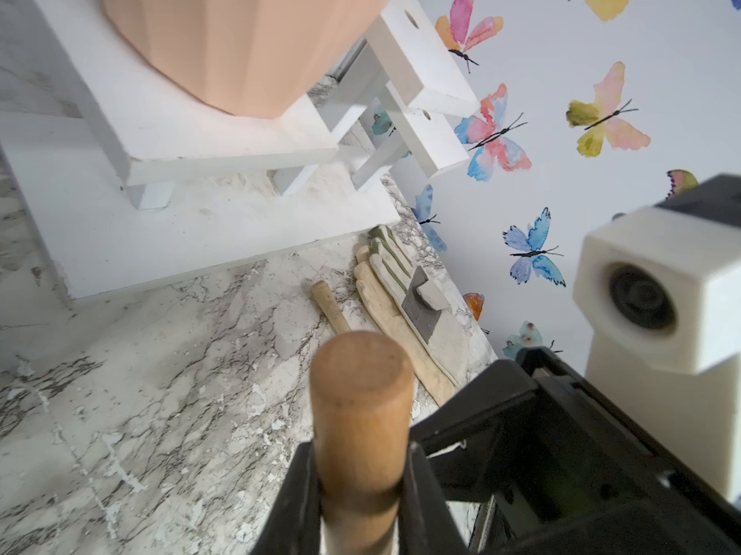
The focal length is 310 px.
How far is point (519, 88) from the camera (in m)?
0.56
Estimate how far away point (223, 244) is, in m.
0.31
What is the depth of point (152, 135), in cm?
14.0
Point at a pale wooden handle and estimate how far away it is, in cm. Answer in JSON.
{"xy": [365, 385], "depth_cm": 5.8}
